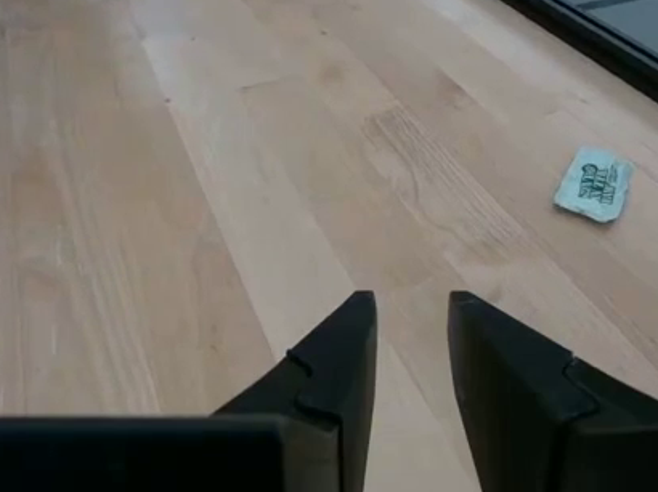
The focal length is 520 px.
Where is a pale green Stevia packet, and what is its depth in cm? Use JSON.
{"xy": [597, 180], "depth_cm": 29.2}
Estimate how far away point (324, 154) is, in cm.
30.7
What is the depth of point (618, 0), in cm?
237.8
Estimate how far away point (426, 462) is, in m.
0.188
